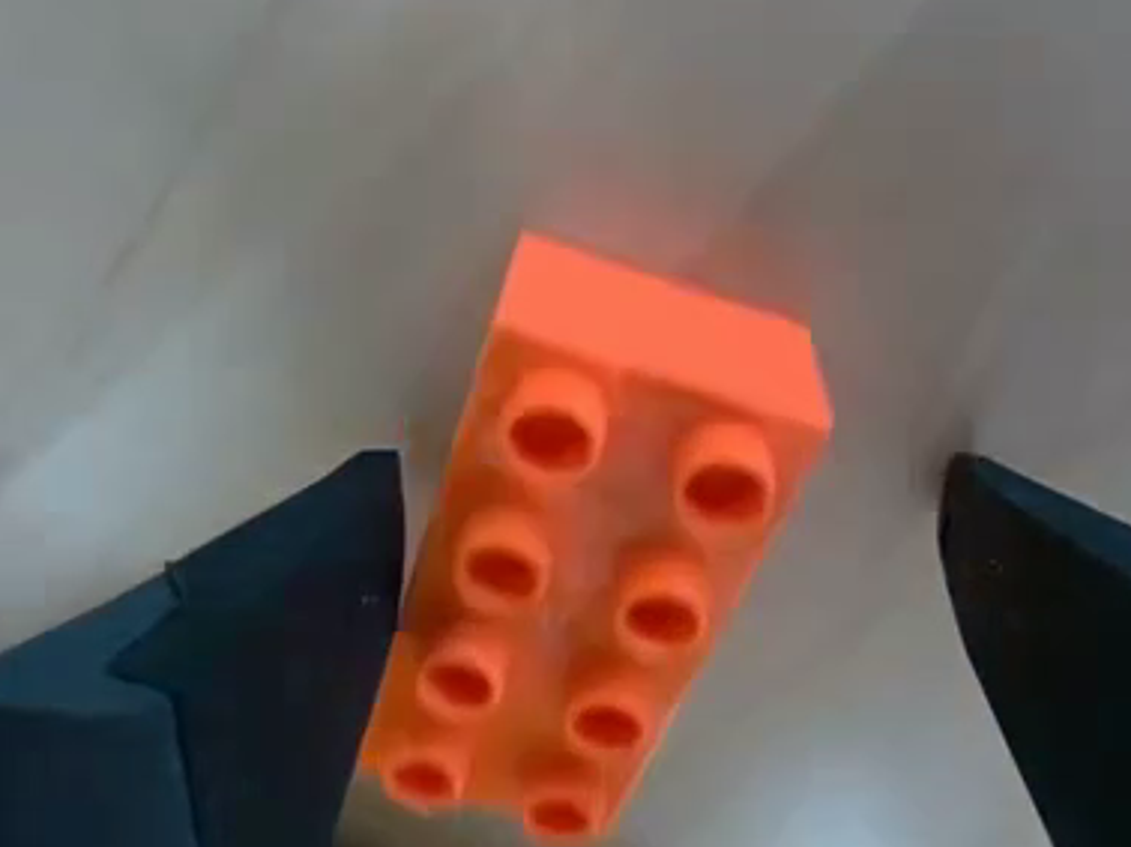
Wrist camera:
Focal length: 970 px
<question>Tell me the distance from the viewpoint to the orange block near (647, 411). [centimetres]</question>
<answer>The depth is 8.5 centimetres.</answer>
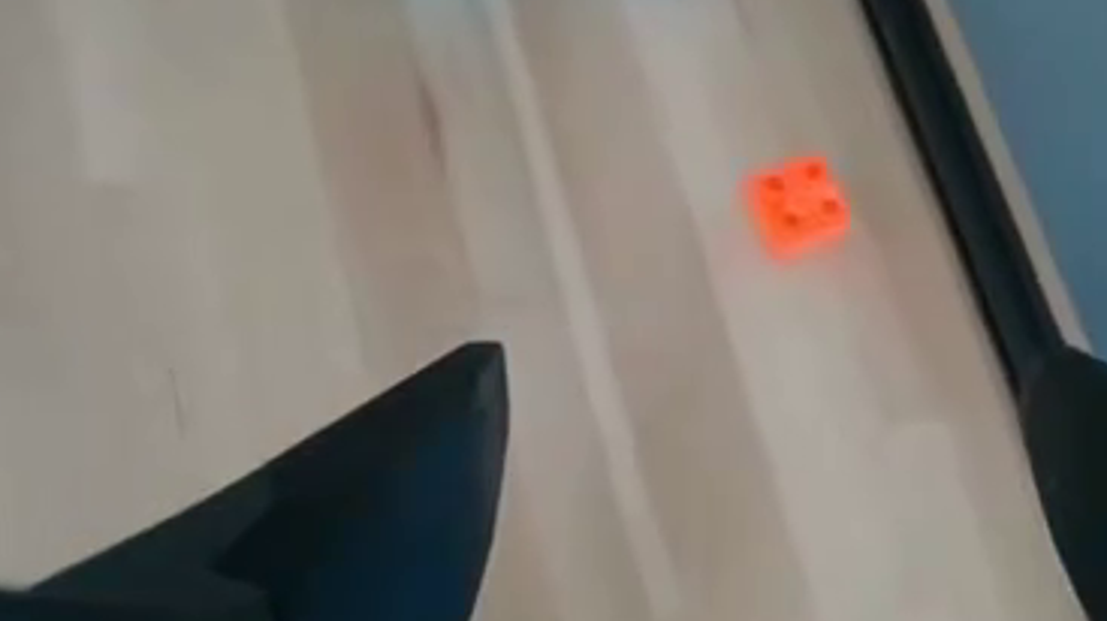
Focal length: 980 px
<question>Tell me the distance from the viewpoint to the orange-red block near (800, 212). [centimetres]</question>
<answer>The depth is 38.2 centimetres.</answer>
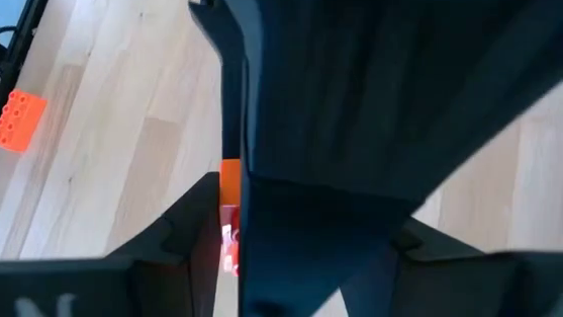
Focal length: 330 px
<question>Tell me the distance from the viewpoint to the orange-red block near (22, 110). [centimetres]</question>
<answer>The depth is 35.9 centimetres.</answer>
